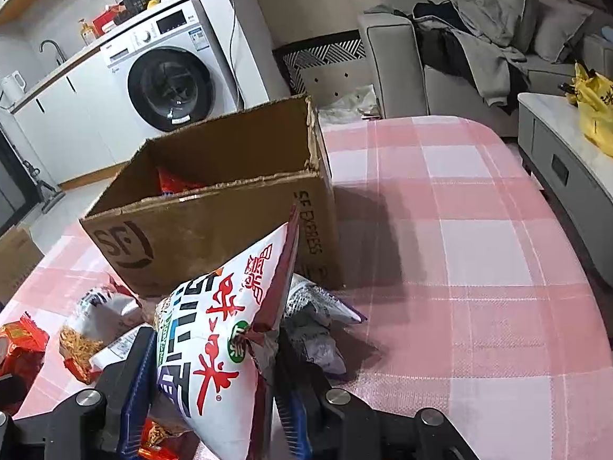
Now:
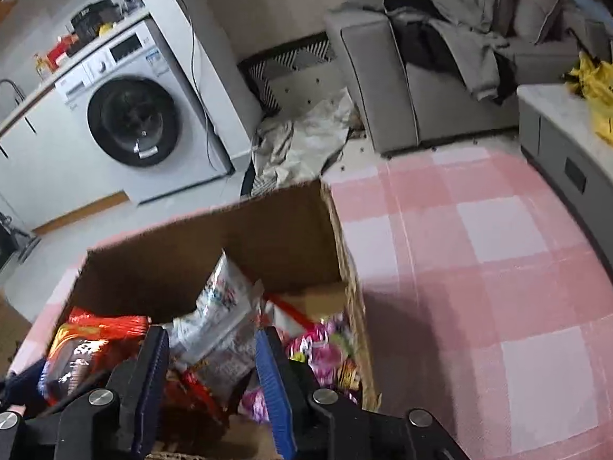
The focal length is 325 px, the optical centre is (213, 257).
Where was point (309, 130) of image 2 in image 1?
[333, 118]
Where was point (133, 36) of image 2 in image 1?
[179, 12]
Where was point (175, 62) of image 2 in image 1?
[215, 40]
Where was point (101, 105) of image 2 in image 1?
[141, 72]
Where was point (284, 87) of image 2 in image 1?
[314, 77]
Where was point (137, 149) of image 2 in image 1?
[170, 115]
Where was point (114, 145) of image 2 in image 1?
[149, 110]
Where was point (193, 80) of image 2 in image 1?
[230, 59]
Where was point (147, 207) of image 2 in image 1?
hidden
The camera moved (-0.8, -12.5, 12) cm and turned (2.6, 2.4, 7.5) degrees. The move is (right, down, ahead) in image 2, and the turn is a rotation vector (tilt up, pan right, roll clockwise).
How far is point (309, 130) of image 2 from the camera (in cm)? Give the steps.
Same point in image 1: (333, 118)
Lens distortion: too large to triangulate
Estimated depth ≈ 163.3 cm
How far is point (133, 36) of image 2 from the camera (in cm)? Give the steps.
Same point in image 1: (179, 12)
Lens distortion: too large to triangulate
Estimated depth ≈ 139.2 cm
